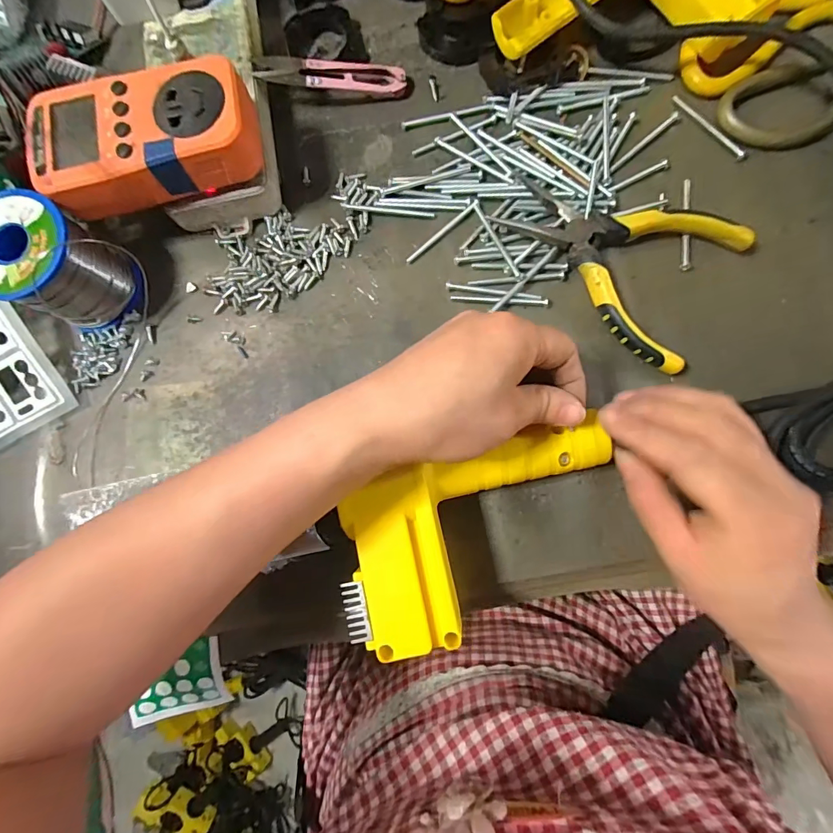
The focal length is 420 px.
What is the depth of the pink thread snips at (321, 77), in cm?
29.0
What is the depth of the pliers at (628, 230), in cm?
26.6
